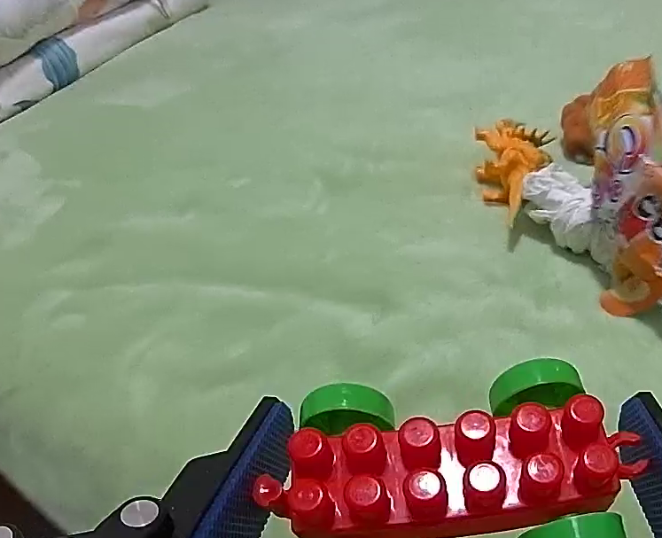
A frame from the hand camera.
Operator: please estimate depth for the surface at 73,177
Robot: It's about 52.3 cm away.
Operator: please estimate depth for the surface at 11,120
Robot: It's about 88.3 cm away.
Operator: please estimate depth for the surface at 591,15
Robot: It's about 66.9 cm away.
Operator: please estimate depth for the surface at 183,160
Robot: It's about 48.3 cm away.
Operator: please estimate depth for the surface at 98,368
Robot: It's about 28.4 cm away.
